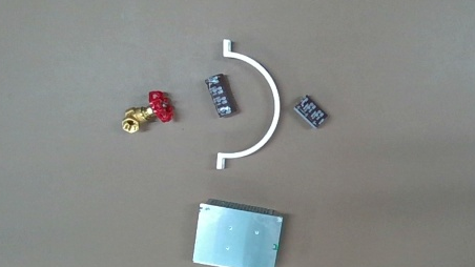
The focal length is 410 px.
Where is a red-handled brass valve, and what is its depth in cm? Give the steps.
Position in the image: (161, 107)
Edge pixels: (124, 117), (170, 103)
Span in the image = sqrt((170 - 124)^2 + (117 - 103)^2) = 48 px
Real span: about 7.4 cm
Distance = focal length * real span / span in the image = 410 * 7.4 / 48 = 63.2 cm
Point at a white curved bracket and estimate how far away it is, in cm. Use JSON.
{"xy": [228, 54], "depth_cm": 61.6}
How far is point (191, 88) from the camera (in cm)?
64.4
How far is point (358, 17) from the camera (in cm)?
62.1
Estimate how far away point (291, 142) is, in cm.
65.3
